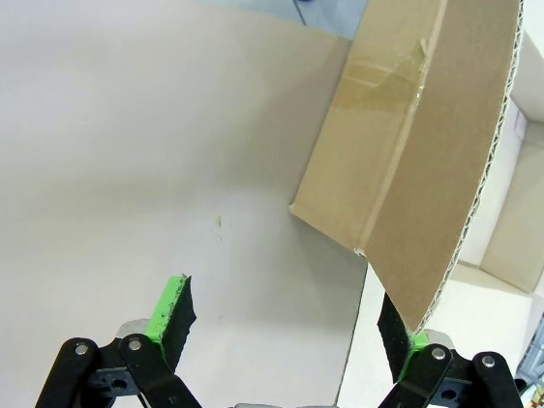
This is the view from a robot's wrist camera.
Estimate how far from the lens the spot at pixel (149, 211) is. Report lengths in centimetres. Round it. 26 centimetres
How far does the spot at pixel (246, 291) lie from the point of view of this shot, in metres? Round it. 0.31 metres
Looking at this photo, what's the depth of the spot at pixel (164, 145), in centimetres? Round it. 25 centimetres
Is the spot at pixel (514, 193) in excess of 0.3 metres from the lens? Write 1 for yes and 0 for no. 1
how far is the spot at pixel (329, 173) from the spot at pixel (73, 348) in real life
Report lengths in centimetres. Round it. 21 centimetres
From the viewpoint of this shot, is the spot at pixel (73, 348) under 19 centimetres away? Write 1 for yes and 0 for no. 1
